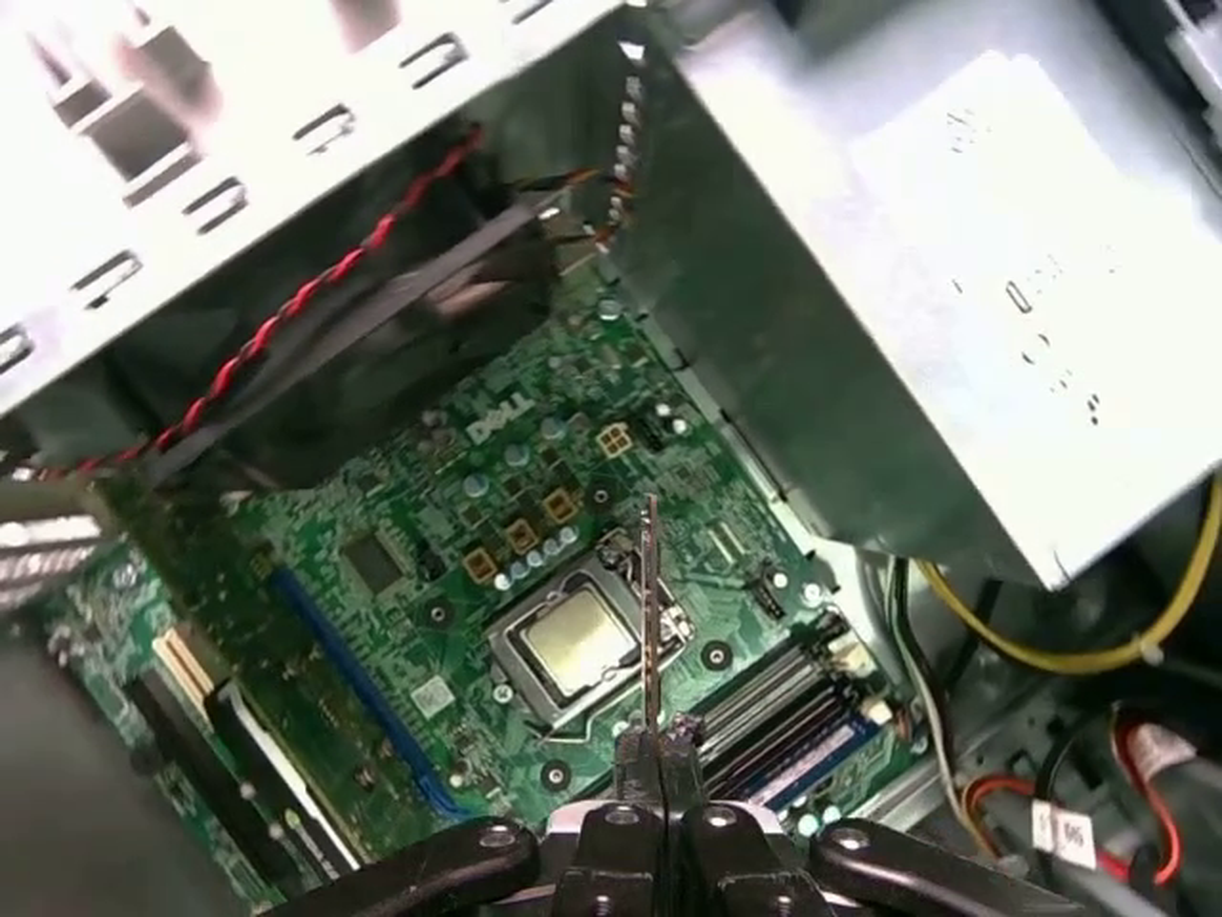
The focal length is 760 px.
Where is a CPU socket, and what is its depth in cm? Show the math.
Pixel: (566, 644)
Endpoints: (540, 589), (608, 695)
Apparent size = √((608 - 540)² + (695 - 589)²) = 126 px
Real size ≈ 4.7 cm
Depth = focal length · real size / apparent size = 760 · 4.7 / 126 = 28.3 cm
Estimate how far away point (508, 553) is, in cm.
28.4
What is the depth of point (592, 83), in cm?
18.3
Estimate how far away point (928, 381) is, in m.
0.149
